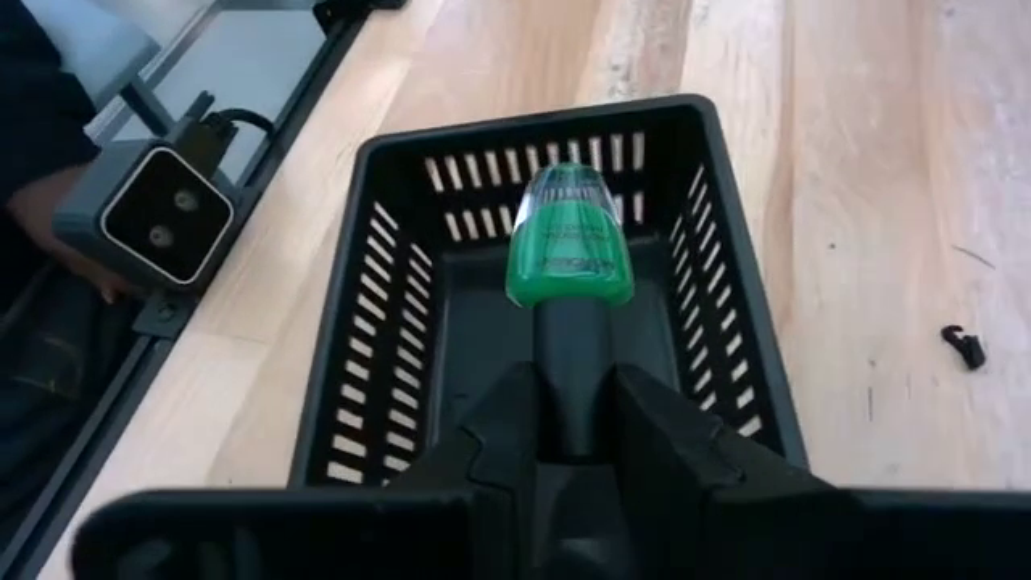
Teleop here, how wide is the green bottle @ (x=567, y=252) so I can set the jaws, in inches? A rough figure will do. Say it as you would aloud. -> One inch
Let me know the depth of the green bottle @ (x=567, y=252). [inches] A rough figure will do. Say it as you would aloud. -> Four inches
